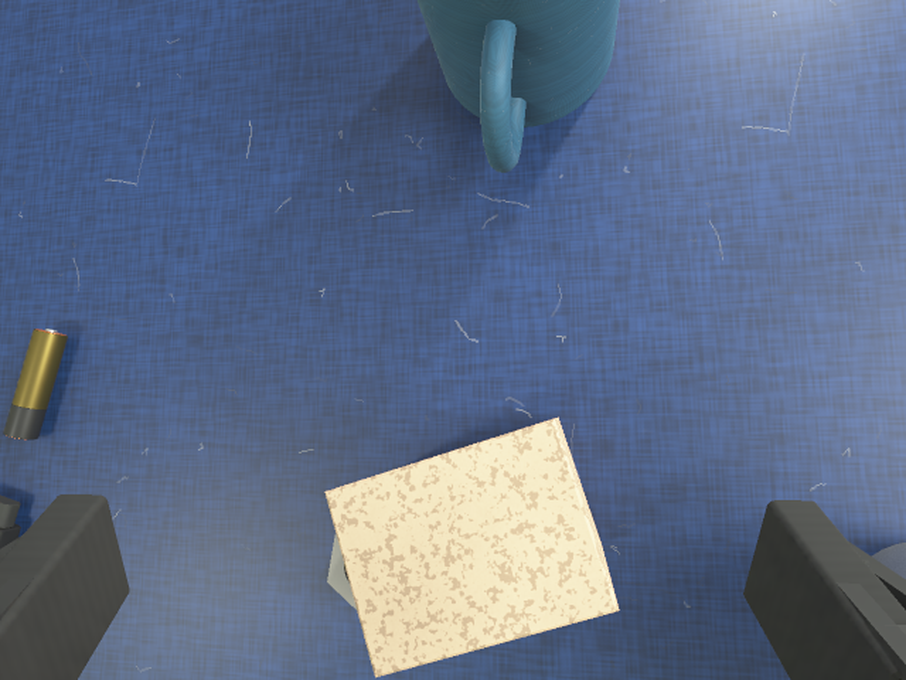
Query: Quick check: fingertips to the box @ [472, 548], along the approach axis, how far?
Options: 6 cm | 3 cm
Result: 6 cm
Query: Do you need to move left to be aligned with the battery?
Options: No | Yes
Result: Yes
Query: The mug @ [542, 61]: how do the jaws need to move on all three axes to get there?
Options: 4 cm to the right, then 7 cm down, then 17 cm forward | 4 cm to the left, then 7 cm down, then 17 cm forward | 4 cm to the right, then 7 cm up, then 17 cm forward | 4 cm to the left, then 7 cm up, then 17 cm forward
Result: 4 cm to the right, then 7 cm up, then 17 cm forward
Query: Estimate how far the spot at [204, 578] sits to the left or right of the gripper tips.
Options: 11 cm to the right | 11 cm to the left
Result: 11 cm to the left
Query: Operator check: the spot at [20, 285] left or right of TCP?
Options: left | right
Result: left
Query: Give the lateral move that would center the gripper on the spot at [775, 269].
Options: 13 cm to the left | 13 cm to the right
Result: 13 cm to the right
